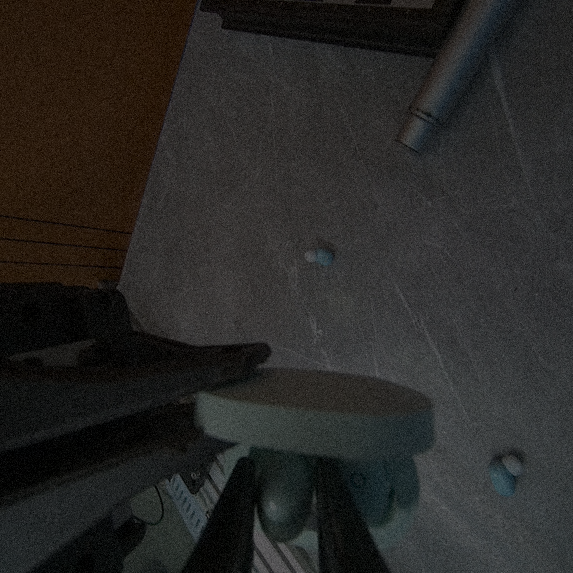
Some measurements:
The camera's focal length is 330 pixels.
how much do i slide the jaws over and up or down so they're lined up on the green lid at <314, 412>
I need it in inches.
0.3 right and 1.4 up
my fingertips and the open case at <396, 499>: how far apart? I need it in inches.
1.3
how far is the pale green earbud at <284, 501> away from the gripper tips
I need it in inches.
0.4
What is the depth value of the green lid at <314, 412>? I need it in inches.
2.6
